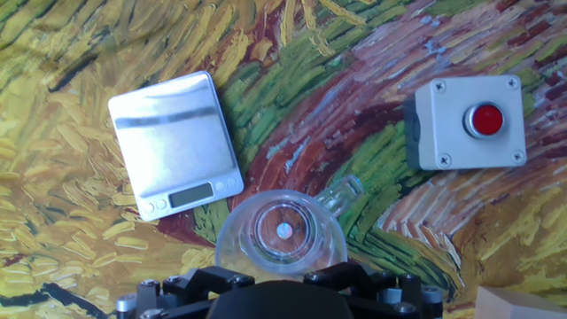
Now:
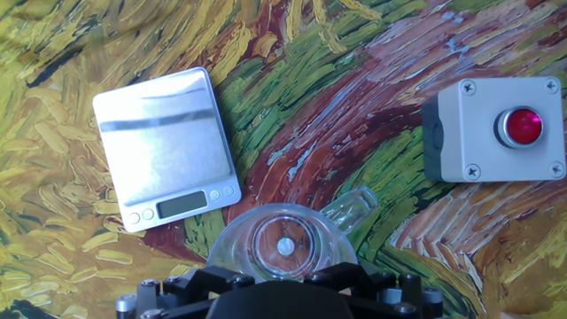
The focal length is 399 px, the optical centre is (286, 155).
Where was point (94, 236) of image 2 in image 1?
[113, 225]
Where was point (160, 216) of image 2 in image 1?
[172, 206]
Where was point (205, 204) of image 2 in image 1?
[211, 194]
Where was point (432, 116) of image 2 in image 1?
[411, 111]
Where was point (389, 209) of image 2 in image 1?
[376, 196]
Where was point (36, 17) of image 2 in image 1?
[55, 28]
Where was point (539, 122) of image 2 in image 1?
[500, 116]
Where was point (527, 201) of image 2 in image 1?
[500, 186]
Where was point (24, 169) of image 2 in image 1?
[48, 167]
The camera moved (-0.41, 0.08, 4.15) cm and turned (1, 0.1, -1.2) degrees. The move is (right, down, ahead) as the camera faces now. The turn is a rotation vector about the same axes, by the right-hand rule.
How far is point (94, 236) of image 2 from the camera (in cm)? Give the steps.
Same point in image 1: (113, 225)
Lens distortion: small
Corrected for the turn = (113, 225) rotated by (-1, -0.1, 1.2) degrees = (110, 229)
Parallax in x = 110 - 94 = 16 px
Pixels from centre = 110 - 286 = -176 px
Depth = (focal length × move right - pixels from centre × move ahead) / parallax = (399 × (-0.41) - (-176) × 4.15) / 16 = (-163.59 - (-730.4)) / 16 = 566.81 / 16 = 35.4 cm
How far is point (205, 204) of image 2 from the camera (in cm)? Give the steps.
Same point in image 1: (211, 194)
Lens distortion: small
Corrected for the turn = (211, 194) rotated by (-1, -0.1, 1.2) degrees = (209, 199)
Parallax in y = 199 - 204 = -5 px, too small to triangulate
Depth by eye ≈ 35.0 cm
